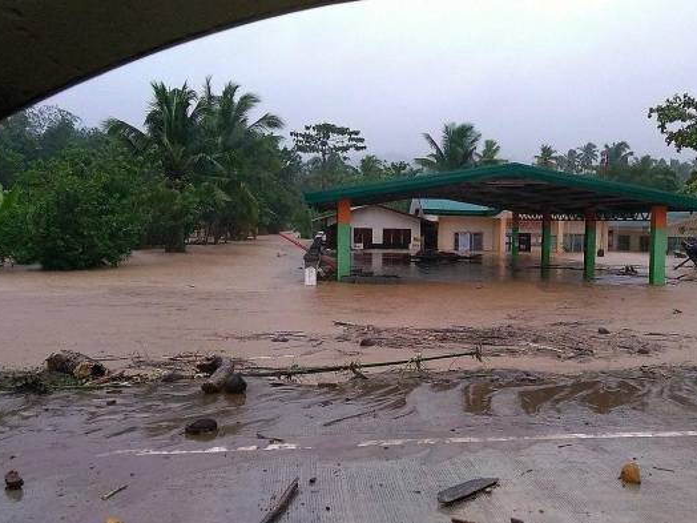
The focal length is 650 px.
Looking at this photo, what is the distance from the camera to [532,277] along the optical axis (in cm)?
2537

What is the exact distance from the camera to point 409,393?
722 centimetres

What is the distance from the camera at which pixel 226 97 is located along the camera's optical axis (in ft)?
125

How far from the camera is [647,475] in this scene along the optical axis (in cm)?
488

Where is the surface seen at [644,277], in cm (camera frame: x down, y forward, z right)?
(65, 2675, 1203)

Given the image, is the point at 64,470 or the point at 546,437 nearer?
the point at 64,470

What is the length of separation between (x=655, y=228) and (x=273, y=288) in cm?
1354

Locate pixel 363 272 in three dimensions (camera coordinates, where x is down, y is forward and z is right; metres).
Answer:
(0.43, 26.70, 0.62)

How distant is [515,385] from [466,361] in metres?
1.56

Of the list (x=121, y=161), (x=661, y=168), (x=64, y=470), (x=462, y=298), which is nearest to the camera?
(x=64, y=470)

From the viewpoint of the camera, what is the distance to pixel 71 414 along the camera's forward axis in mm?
6355

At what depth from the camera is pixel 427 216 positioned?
146ft

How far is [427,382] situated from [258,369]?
219 centimetres

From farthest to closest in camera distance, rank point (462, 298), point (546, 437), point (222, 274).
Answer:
point (222, 274), point (462, 298), point (546, 437)

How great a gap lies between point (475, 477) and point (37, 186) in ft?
94.1

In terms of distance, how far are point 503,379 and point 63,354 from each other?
5.32 meters

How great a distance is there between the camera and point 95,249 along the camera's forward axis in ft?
85.8

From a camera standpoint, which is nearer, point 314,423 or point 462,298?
point 314,423

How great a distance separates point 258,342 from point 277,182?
51.6m

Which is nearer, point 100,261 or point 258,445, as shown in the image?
point 258,445

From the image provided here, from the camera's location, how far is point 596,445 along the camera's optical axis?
558 cm

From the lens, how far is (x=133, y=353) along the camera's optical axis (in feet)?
31.4

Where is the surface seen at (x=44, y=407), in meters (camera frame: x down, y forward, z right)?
(1.48, 6.57, -3.08)
